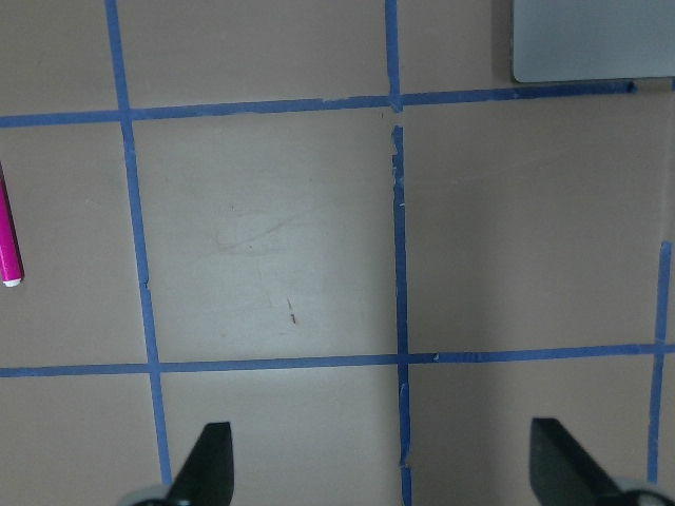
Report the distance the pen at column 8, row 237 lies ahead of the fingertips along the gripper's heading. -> About 29 cm, forward only.
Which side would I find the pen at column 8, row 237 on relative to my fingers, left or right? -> Left, that's it.
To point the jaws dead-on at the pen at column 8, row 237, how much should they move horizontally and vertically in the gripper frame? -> It's 32 cm to the left and 4 cm up.
